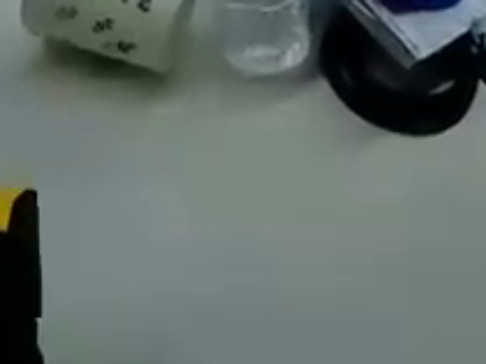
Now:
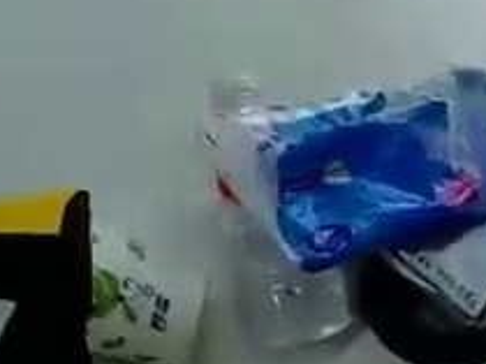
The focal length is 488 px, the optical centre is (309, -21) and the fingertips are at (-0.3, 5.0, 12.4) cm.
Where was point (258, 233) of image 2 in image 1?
out of view
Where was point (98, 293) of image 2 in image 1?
out of view
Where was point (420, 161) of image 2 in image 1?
out of view
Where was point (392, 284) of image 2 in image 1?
[349, 39]
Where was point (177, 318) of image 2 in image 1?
[160, 4]
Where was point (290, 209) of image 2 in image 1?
out of view
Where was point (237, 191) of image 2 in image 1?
out of view
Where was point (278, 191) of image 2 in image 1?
out of view
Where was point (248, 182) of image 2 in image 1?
out of view
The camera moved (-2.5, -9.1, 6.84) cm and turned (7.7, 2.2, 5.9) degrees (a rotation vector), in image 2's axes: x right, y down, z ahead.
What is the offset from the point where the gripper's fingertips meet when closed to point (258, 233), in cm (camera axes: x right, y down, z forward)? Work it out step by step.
Match in image 1: out of view, so can't triangulate
Depth by eye ≈ 21.3 cm
Right of the camera ≈ -2.5 cm
Down from the camera ≈ 12.3 cm
Offset = (right, down, depth) - fingertips = (-2.5, 12.3, 21.3) - (-0.3, 5.0, 12.4) = (-2.2, 7.3, 8.9) cm
If I closed now, would that point be between the fingertips? no
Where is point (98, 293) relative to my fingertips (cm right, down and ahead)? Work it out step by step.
Match in image 1: out of view, so can't triangulate
Depth by eye ≈ 15.9 cm
Right of the camera ≈ -8.8 cm
Down from the camera ≈ 13.1 cm
Offset = (right, down, depth) - fingertips = (-8.8, 13.1, 15.9) - (-0.3, 5.0, 12.4) = (-8.5, 8.1, 3.5) cm
If I closed now, would that point be between the fingertips? no
